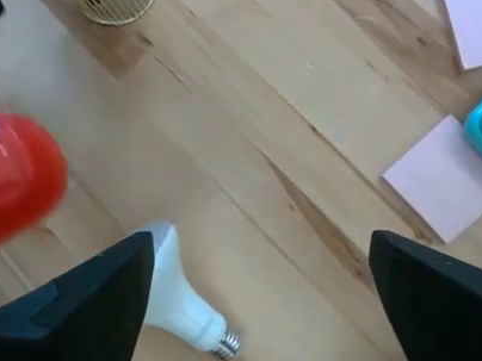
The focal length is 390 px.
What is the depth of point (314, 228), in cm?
32.8
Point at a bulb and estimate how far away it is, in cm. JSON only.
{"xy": [180, 311], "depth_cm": 28.1}
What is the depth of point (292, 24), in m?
0.343
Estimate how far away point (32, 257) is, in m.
0.352
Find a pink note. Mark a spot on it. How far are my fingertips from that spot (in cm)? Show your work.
Where the fingertips would meet: at (276, 250), depth ≈ 10.9 cm
Pink note: at (443, 178), depth ≈ 31.4 cm
Forward = object depth − fingertip depth = 31.4 − 10.9 = 20.5 cm
Right of the fingertips ≈ 15.6 cm
Down from the fingertips ≈ -2.4 cm
Straight-line distance = √(forward² + right² + down²) = √(20.5² + 15.6² + (-2.4)²) = 25.9 cm
